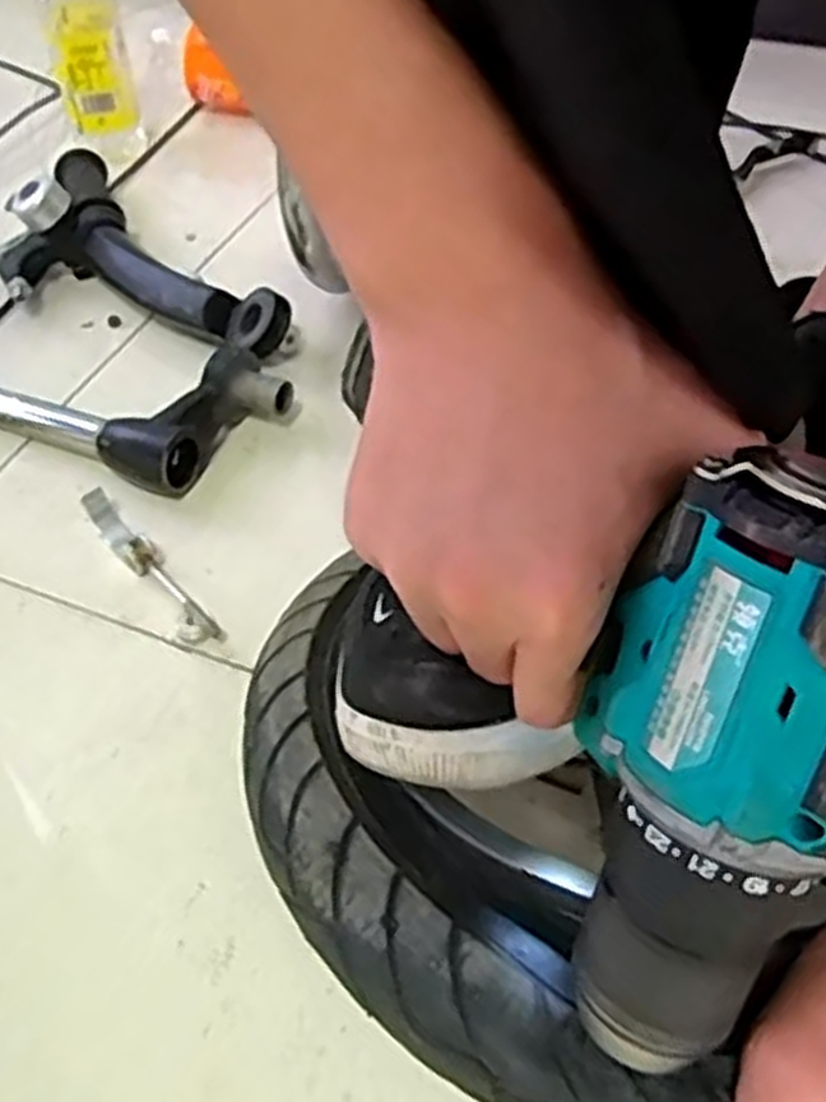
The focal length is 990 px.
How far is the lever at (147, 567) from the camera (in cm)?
50.1
